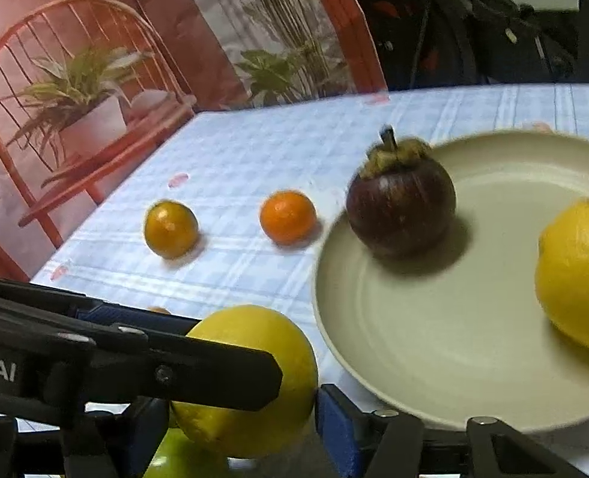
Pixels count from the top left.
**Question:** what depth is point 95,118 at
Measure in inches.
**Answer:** ~32.4 inches.

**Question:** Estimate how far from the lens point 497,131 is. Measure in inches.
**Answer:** ~10.0 inches.

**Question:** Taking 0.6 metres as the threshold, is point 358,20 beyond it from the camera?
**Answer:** Yes.

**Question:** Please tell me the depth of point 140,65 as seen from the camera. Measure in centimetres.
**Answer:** ~83.6 centimetres.

